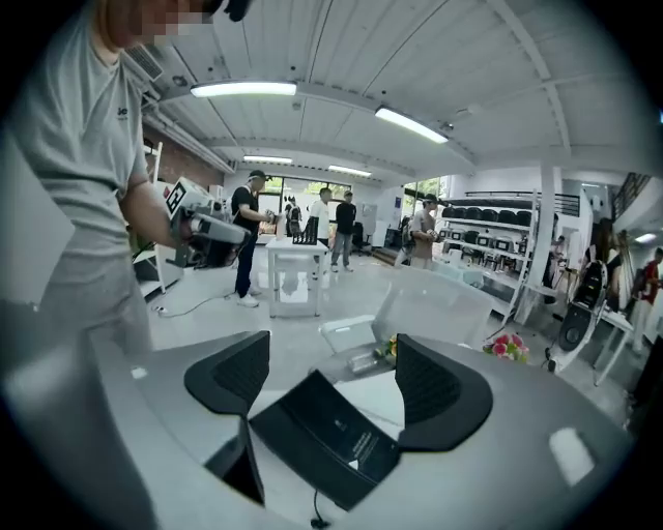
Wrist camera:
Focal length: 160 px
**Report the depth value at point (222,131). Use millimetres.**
The depth is 2413 millimetres.

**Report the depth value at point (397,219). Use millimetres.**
The depth is 5471 millimetres.

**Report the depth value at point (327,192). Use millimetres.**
The depth is 2666 millimetres.

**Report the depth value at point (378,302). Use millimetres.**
The depth is 2202 millimetres.

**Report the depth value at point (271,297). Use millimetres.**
The depth is 1564 millimetres.

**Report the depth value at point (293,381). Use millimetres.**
The depth is 934 millimetres.

